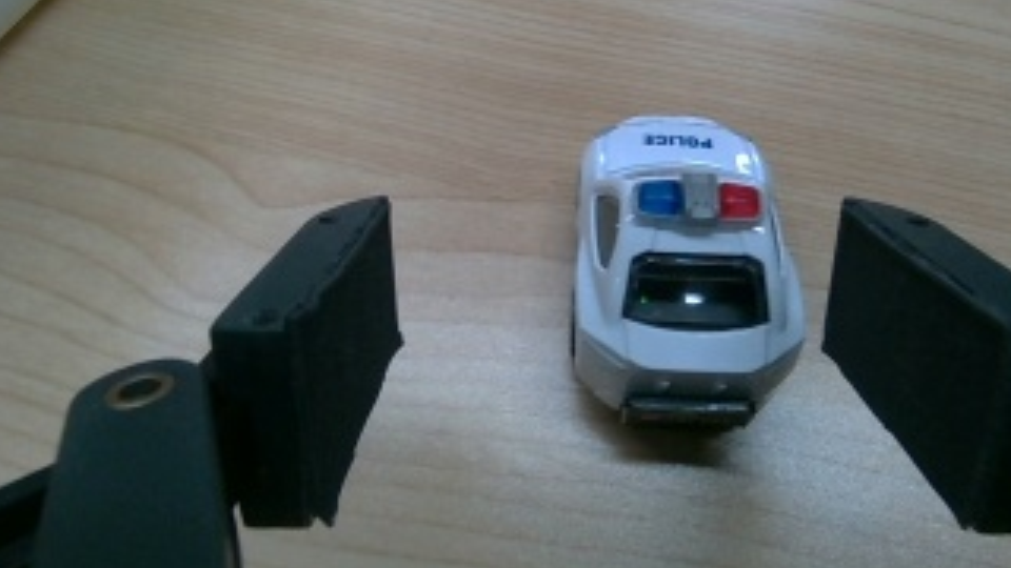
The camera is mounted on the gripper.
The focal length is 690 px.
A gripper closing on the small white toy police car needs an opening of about four centimetres.
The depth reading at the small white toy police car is twelve centimetres.
